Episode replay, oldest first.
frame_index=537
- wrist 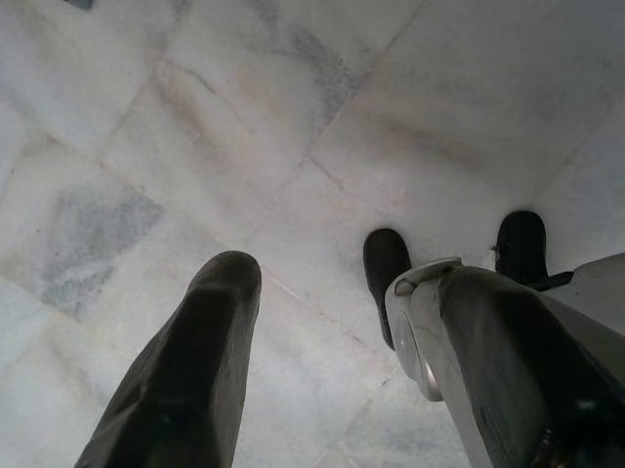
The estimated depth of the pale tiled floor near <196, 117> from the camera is 0.63 metres.
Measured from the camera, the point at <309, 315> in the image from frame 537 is 0.65 metres away.
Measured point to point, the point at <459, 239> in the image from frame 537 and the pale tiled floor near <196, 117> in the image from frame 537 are 0.46 metres apart.
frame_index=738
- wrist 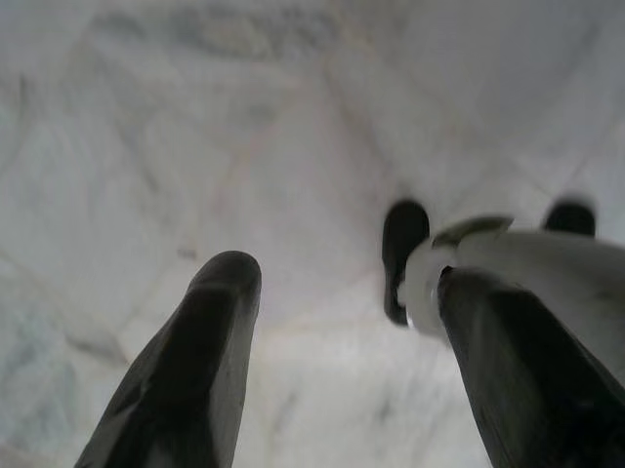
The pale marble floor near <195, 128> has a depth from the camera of 0.63 metres.
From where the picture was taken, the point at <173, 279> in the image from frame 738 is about 0.67 metres away.
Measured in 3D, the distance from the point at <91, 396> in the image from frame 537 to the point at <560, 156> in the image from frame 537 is 0.87 metres.
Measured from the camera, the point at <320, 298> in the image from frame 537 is 0.65 metres away.
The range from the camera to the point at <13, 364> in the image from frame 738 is 0.73 metres.
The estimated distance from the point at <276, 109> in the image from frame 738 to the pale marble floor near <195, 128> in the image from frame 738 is 0.14 metres.
